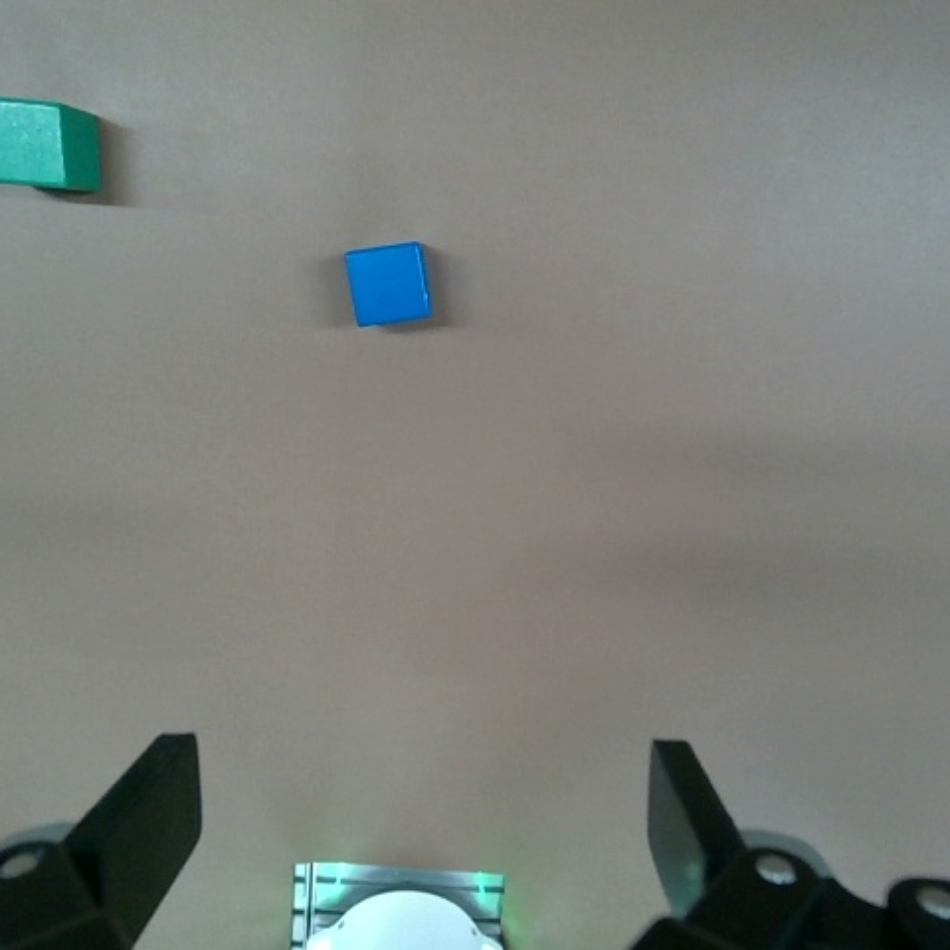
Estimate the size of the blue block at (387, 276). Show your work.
Real span ≈ 5.0 cm
Endpoints: (383, 246), (394, 322)
Span in pixels = √((394 - 383)² + (322 - 246)²) = 77 px
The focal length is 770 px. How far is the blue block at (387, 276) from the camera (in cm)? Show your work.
Distance = focal length · real span / span in pixels = 770 · 5.0 / 77 = 50.0 cm
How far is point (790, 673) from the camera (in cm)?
66.2
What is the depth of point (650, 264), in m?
0.556
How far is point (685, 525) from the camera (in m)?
0.618
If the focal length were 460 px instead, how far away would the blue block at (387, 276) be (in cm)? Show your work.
Distance = focal length · real span / span in pixels = 460 · 5.0 / 77 = 29.9 cm
